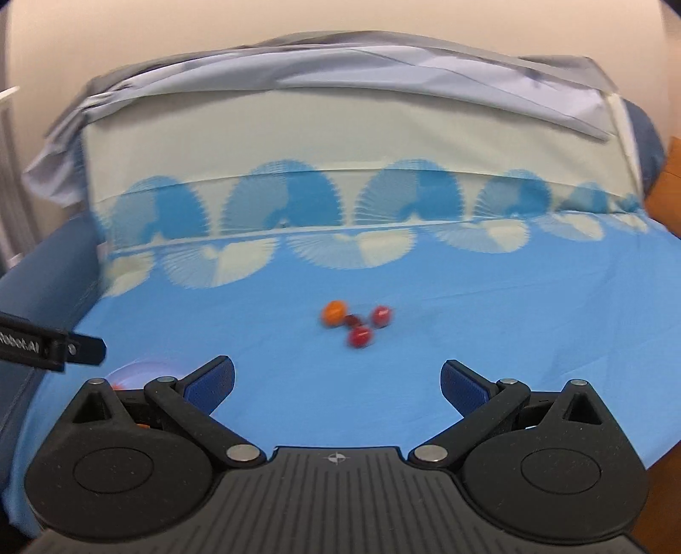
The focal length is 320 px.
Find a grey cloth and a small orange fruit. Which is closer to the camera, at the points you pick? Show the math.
Grey cloth: at (383, 67), depth ~ 58.2 cm
Small orange fruit: at (333, 312), depth ~ 47.2 cm
Compare the depths: 47.2 < 58.2
Closer to the camera: small orange fruit
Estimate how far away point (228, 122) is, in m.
0.600
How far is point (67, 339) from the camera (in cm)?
13.0
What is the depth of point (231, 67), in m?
0.533
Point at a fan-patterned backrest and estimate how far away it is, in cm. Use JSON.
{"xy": [341, 169], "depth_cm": 67.4}
